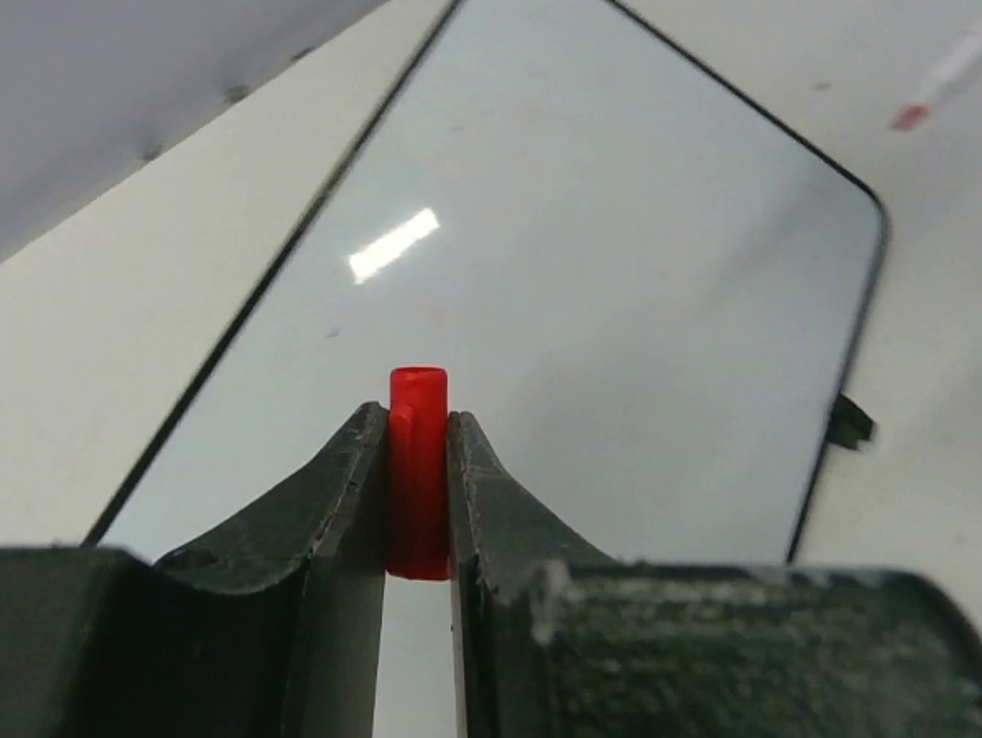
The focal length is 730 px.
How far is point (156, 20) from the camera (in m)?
0.635
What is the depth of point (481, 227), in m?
0.357
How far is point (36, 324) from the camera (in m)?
0.591
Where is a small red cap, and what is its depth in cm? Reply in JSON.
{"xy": [416, 495], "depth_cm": 13.2}
